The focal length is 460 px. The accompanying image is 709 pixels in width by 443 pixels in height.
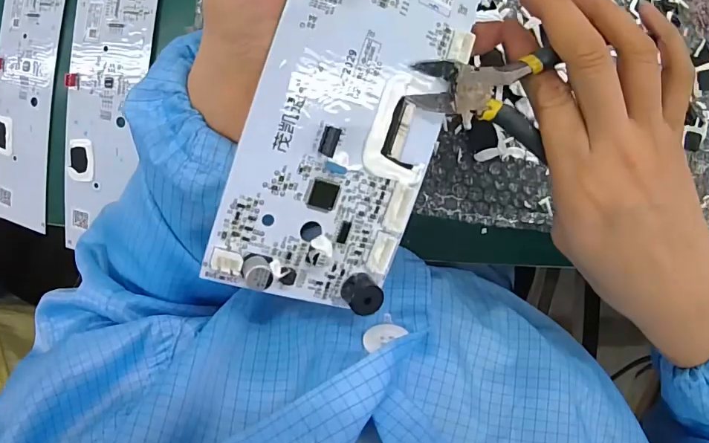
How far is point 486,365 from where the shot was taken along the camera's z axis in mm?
198

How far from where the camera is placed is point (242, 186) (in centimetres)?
15.8

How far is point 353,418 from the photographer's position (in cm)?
14.7

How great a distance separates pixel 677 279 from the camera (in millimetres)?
163

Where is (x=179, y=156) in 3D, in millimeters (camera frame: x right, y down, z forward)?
(-69, -25, 169)

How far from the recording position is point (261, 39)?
5.68 inches

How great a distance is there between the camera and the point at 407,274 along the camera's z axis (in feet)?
0.741

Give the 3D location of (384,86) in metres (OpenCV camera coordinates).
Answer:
(0.012, -0.050, 0.164)

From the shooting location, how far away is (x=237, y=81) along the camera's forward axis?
0.152 metres

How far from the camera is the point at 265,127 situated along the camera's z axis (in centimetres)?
15.4

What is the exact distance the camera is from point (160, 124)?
0.169 meters
